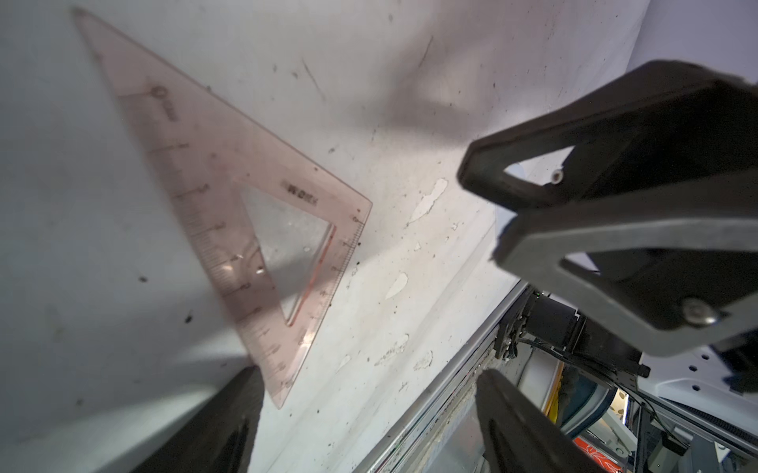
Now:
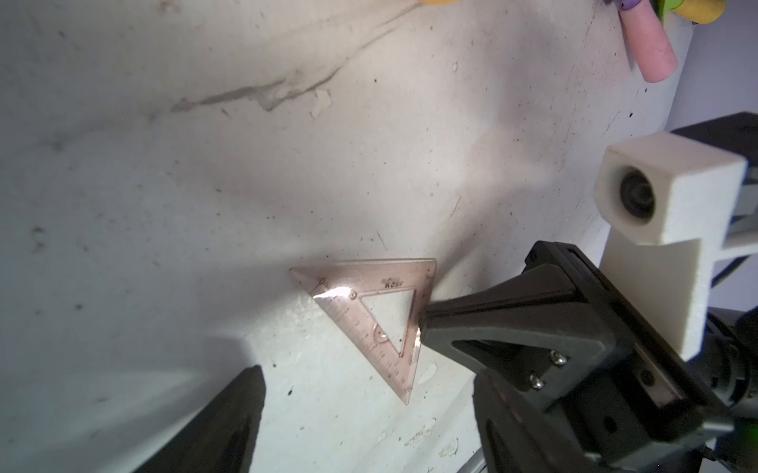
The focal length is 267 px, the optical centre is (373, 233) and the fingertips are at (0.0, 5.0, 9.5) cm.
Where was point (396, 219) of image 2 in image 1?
[334, 46]
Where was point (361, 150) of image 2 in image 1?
out of view
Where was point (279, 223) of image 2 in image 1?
out of view
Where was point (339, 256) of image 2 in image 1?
[231, 95]
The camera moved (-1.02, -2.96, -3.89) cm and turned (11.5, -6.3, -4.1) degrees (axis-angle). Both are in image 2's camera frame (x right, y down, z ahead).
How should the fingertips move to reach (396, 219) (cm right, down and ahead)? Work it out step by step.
Same point in image 1: (334, 46)
Lens distortion: small
With the camera's turn undone = (334, 46) rotated by (-11.5, 6.3, 4.1) degrees = (376, 117)
Parallax in y = 117 - 219 = -102 px
Pixels from centre = 117 - 233 = -116 px
Depth = (focal length × move down - pixels from centre × move ahead) / parallax = (267 × (-2.96) - (-116) × (-3.89)) / (-102) = (-790.32 - 451.24) / (-102) = -1241.56 / (-102) = 12.2 cm
Right of the camera = (x - centre x) × depth / focal length = (396 - 373) × 12.2 / 267 = 1.1 cm
Down from the camera = (y - centre y) × depth / focal length = (219 - 233) × 12.2 / 267 = -0.6 cm
Offset = (right, down, depth) - fingertips = (1.1, -0.6, 12.2) - (0.0, 5.0, 9.5) = (1.1, -5.6, 2.7) cm
Between the fingers? no
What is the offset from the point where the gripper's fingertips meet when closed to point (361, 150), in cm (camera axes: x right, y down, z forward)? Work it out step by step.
Same point in image 1: out of view, so can't triangulate
Depth by eye ≈ 10.8 cm
Right of the camera ≈ -0.5 cm
Down from the camera ≈ -3.1 cm
Offset = (right, down, depth) - fingertips = (-0.5, -3.1, 10.8) - (0.0, 5.0, 9.5) = (-0.5, -8.1, 1.3) cm
Between the fingers? no
